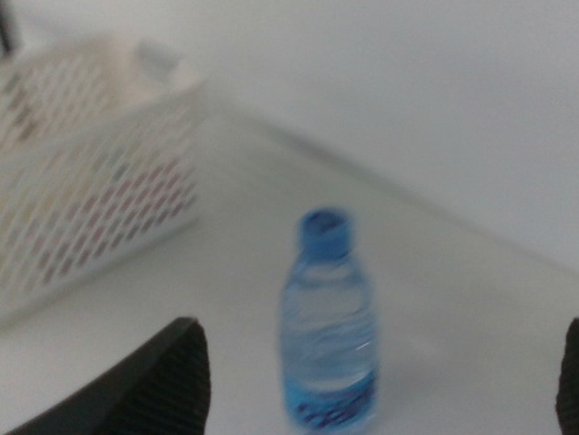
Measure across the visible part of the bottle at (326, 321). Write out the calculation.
Real span ~ 5.9 cm
Endpoints: (280, 321), (376, 321)
Apparent span = 376 - 280 = 96 px
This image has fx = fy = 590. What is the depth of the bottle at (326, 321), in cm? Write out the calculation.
Distance = focal length * real span / apparent span = 590 * 5.9 / 96 = 36.3 cm
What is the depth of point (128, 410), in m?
0.08
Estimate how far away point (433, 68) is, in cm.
55.8
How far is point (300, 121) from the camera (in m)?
0.73
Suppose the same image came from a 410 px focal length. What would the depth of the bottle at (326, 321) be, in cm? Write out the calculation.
Distance = focal length * real span / apparent span = 410 * 5.9 / 96 = 25.2 cm
